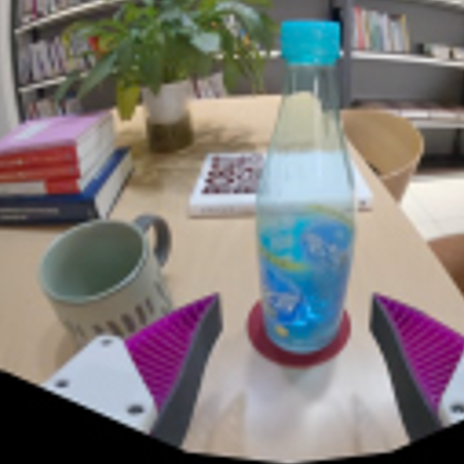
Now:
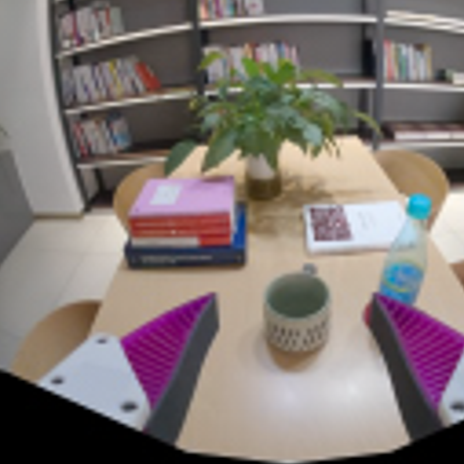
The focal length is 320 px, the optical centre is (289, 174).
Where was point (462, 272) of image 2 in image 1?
[444, 253]
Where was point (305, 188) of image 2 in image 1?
[223, 139]
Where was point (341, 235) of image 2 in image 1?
[246, 188]
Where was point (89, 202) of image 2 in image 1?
hidden
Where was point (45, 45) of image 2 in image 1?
[5, 22]
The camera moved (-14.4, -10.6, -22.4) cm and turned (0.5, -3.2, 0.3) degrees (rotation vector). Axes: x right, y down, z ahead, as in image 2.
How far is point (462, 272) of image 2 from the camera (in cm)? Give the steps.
Same point in image 1: (444, 253)
Lens distortion: too large to triangulate
Estimated depth ≈ 63.1 cm
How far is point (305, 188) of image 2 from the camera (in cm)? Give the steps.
Same point in image 1: (223, 139)
Lens distortion: small
With the camera's turn undone = (223, 139) rotated by (-0.5, 3.2, -0.3) degrees = (241, 142)
Parallax in x = 241 − 305 = -64 px
Pixels from centre = 241 − 289 = -48 px
Depth = (focal length × move right − pixels from centre × move ahead) ÷ parallax = (320 × (-14.4) − (-48) × (-22.4)) ÷ (-64) = (-4608 − 1075.2) ÷ (-64) = -5683.2 ÷ (-64) = 88.8 cm
